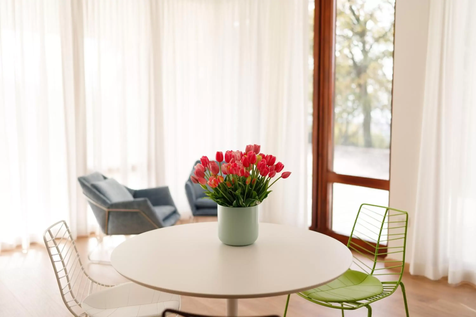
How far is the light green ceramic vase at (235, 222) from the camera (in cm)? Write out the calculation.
Edges: (238, 207), (238, 246)
True size ~ 19.2 cm
Size in the image = 246 - 207 = 39 px
Focal length ~ 440 px
Distance from the camera = focal length * true size / size in the image = 440 * 19.2 / 39 = 216.6 cm
